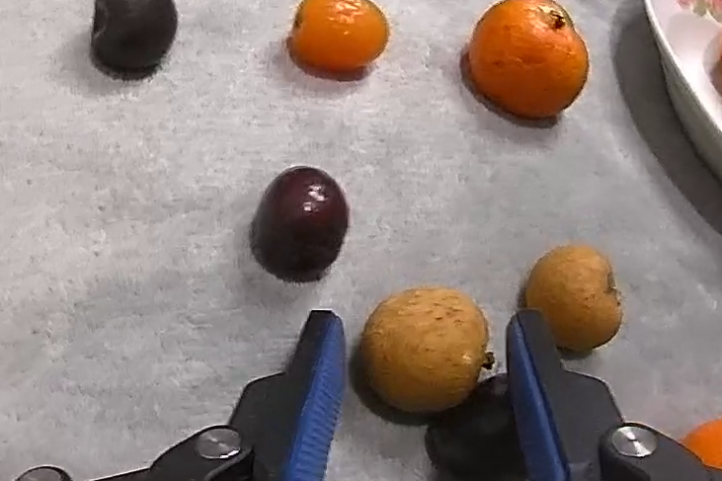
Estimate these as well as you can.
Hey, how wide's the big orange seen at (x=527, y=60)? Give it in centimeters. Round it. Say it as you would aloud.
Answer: four centimetres
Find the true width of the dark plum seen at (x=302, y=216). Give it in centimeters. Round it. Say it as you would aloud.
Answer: two centimetres
